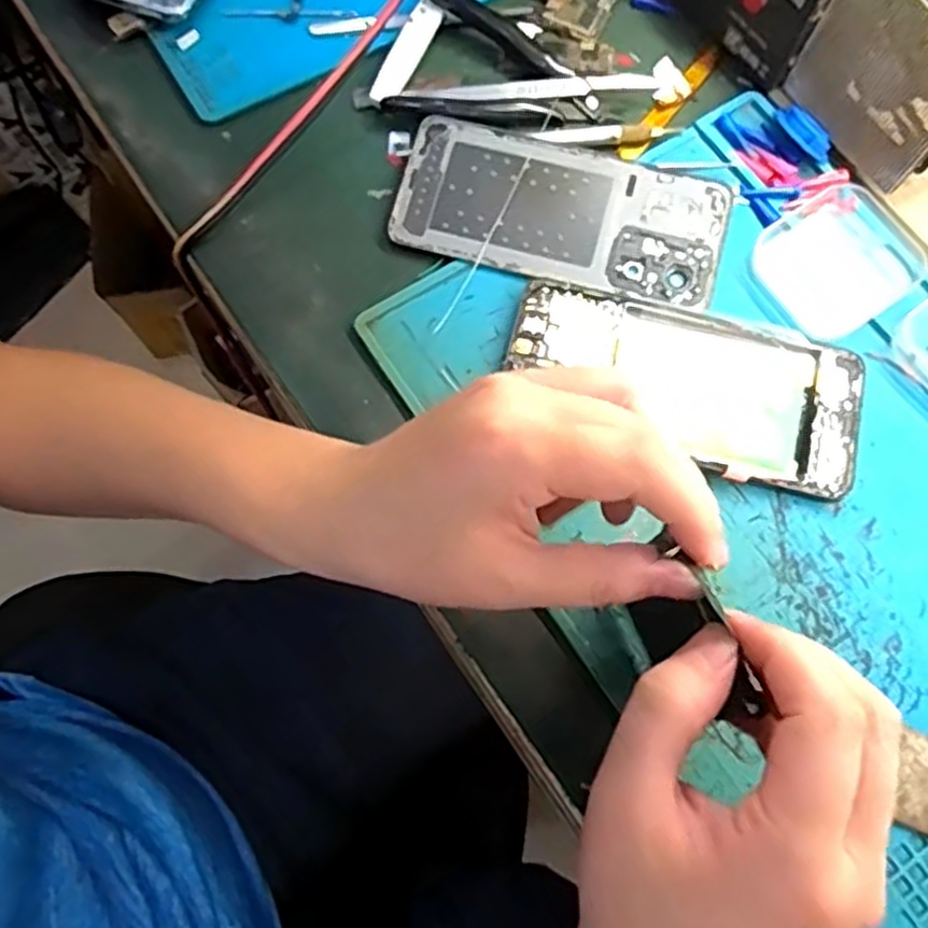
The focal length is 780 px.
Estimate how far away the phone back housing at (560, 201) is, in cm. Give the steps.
Opposite edges: (402, 176), (720, 251)
Physical size ≈ 16.0 cm
Apparent size = √((720 - 402)² + (251 - 176)²) = 327 px
Depth = focal length × physical size / apparent size = 780 × 16.0 / 327 = 38.2 cm
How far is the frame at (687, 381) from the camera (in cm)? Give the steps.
Opposite edges: (505, 354), (858, 429)
Physical size ≈ 16.4 cm
Apparent size = √((858 - 505)² + (429 - 354)²) = 361 px
Depth = focal length × physical size / apparent size = 780 × 16.4 / 361 = 35.4 cm
